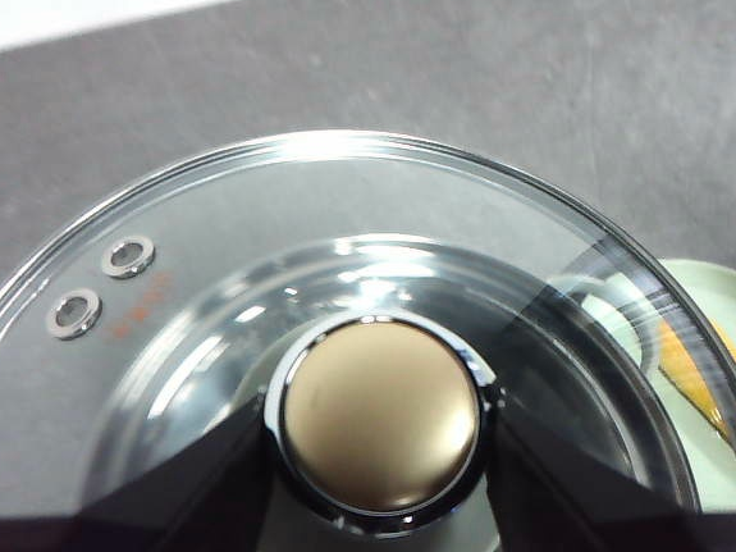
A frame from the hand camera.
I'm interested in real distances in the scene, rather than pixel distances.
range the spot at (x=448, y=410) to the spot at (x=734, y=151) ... 58.8 centimetres
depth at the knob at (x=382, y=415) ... 10.2 centimetres
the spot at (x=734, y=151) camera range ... 56.2 centimetres
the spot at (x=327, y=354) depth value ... 10.9 centimetres
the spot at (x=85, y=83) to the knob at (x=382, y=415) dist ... 56.9 centimetres
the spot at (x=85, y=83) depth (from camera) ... 56.0 centimetres
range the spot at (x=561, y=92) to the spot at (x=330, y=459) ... 58.6 centimetres
